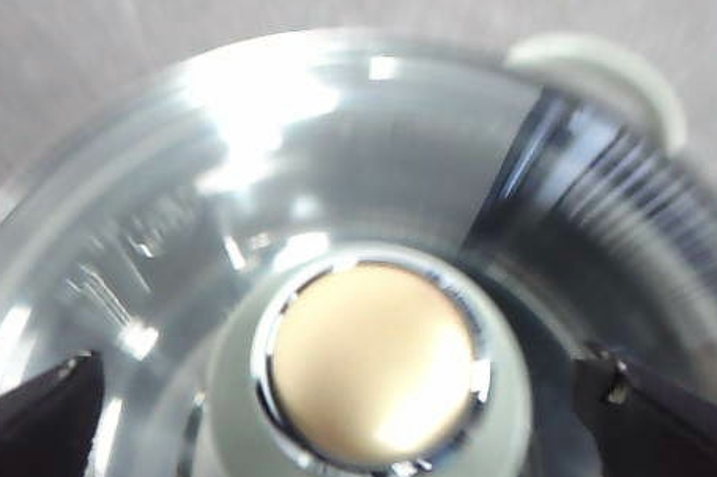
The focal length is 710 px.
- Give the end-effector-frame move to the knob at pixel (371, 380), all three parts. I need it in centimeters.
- right 0.5 centimetres / down 0.2 centimetres / back 0.0 centimetres
